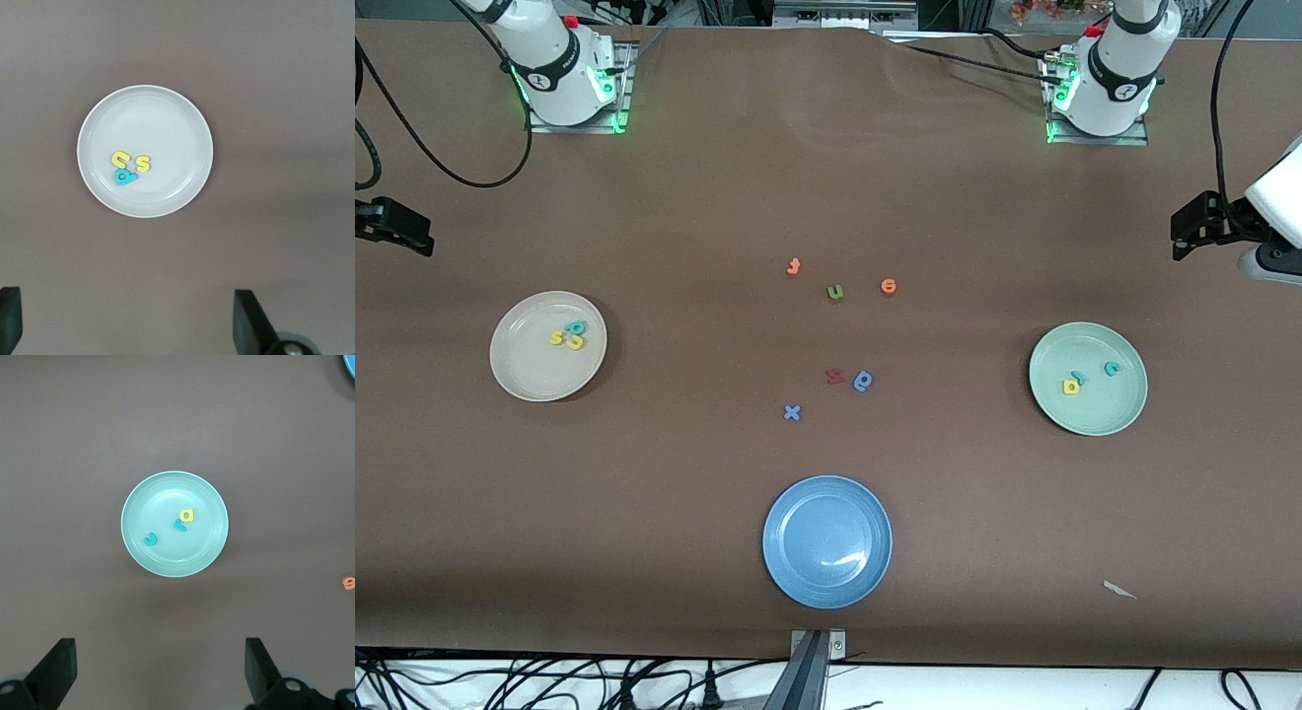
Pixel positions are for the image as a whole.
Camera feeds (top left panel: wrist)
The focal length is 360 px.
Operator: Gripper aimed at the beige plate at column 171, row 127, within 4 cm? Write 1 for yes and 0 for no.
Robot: 0
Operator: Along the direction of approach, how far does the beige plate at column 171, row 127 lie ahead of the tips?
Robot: 0.382 m
